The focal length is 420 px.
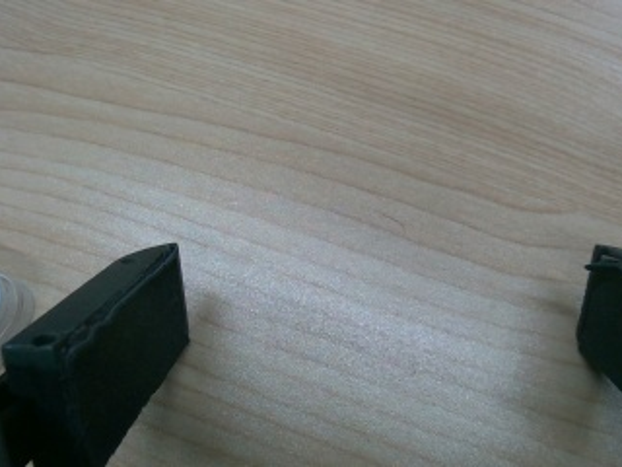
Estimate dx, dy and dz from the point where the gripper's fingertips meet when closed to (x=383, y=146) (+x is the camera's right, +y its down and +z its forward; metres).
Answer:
(0.002, -0.031, 0.006)

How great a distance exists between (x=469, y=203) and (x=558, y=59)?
6.2 cm

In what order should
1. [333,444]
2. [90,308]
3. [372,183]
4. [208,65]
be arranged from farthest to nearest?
[208,65] → [372,183] → [333,444] → [90,308]

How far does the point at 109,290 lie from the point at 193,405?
38 millimetres

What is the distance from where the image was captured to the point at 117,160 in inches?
4.79

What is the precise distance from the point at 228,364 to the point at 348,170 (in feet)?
0.19

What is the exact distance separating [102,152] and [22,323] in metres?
0.05

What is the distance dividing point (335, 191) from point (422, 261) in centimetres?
2.9

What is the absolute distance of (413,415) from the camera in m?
0.09

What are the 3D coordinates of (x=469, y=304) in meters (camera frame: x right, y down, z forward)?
(0.037, 0.017, 0.096)

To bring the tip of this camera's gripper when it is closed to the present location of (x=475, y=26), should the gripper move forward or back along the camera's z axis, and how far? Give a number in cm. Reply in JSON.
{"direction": "forward", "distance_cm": 2.3}

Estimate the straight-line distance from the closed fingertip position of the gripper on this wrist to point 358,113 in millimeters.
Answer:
43

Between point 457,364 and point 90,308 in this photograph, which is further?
point 457,364

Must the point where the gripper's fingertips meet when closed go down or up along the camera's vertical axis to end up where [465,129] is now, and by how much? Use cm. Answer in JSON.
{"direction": "up", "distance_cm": 3.6}

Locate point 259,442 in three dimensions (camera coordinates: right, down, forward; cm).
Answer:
(-1.0, 4.3, 8.8)

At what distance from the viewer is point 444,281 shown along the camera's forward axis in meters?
0.10

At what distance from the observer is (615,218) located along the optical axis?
0.10 m

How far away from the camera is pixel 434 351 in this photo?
93 millimetres

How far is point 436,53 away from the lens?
13.0 centimetres

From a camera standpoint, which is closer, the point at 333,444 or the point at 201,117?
the point at 333,444

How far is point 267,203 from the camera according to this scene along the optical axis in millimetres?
112

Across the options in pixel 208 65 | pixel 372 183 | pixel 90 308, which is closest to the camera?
pixel 90 308

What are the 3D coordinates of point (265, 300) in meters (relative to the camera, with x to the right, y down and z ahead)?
(-0.010, 0.016, 0.101)

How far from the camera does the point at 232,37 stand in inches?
5.49

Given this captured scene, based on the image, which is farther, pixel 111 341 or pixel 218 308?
pixel 218 308

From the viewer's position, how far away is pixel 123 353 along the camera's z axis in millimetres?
67

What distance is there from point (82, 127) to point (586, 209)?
0.464 ft
